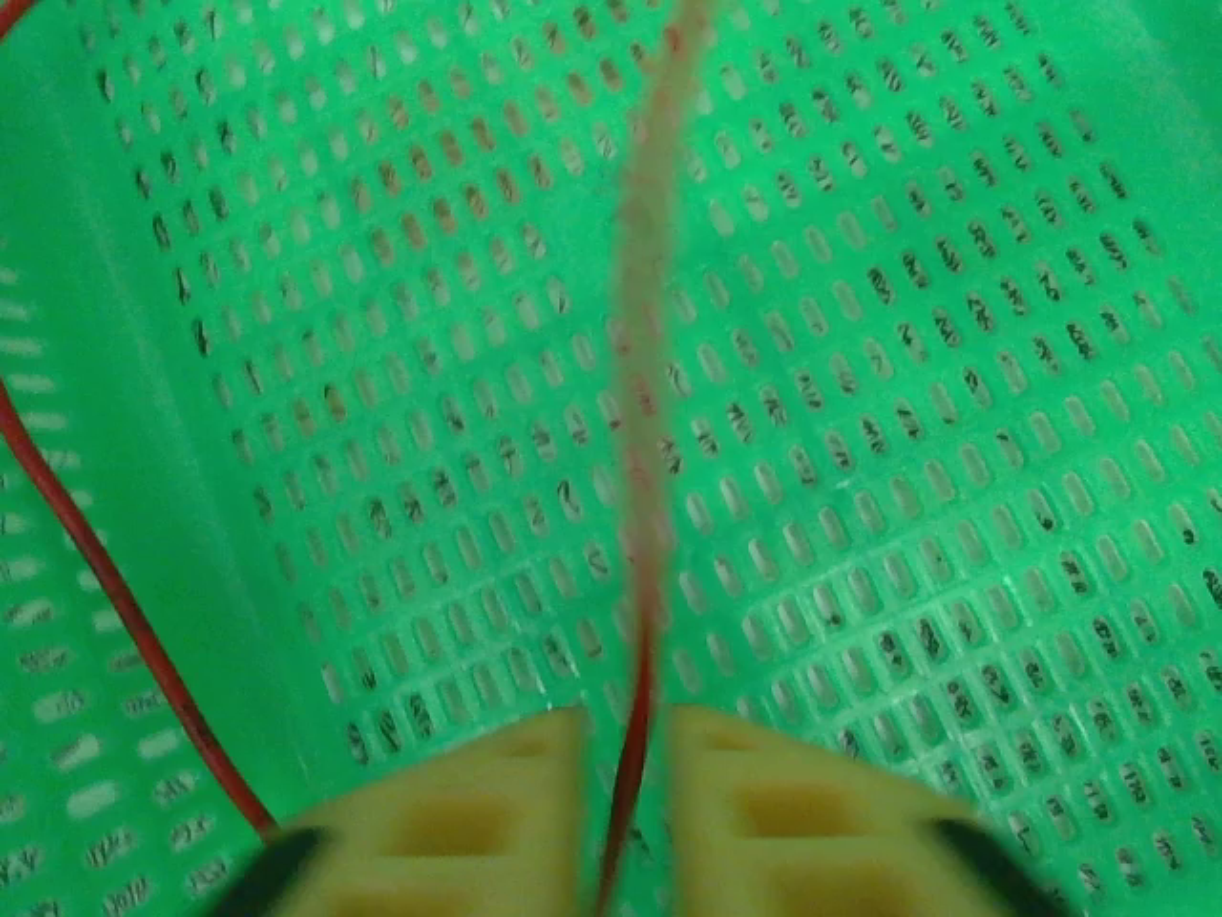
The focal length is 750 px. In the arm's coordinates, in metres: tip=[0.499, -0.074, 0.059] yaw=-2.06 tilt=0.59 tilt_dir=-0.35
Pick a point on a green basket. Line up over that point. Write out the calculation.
Green basket: at (308, 234)
Spot straight below the gripper: (642, 695)
Error right in the picture ≈ -0.062 m
Error up in the picture ≈ 0.086 m
Picture right, in the arm's axes = (cos(yaw), sin(yaw)) = (cos(-2.06), sin(-2.06)) = (-0.470, -0.883)
Picture up, in the arm's axes = (-sin(yaw), cos(yaw)) = (0.883, -0.470)
Move = error right * picture right + error up * picture up = -0.062 * (-0.470, -0.883) + 0.086 * (0.883, -0.470) = (0.105, 0.014) m
New position = tip + move = (0.499, -0.074) + (0.105, 0.014) = (0.604, -0.060) m
Distance to move = sqrt(0.105^2 + 0.014^2) = 0.106 m
Lined up before moving (within 0.02 m)? 0.106 >= 0.02, so no
